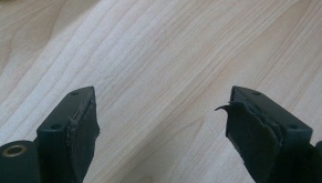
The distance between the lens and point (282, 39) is 18.8cm.
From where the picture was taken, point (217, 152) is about 14.9cm away.
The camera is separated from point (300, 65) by 18.1cm.
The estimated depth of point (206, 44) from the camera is 17.8cm.
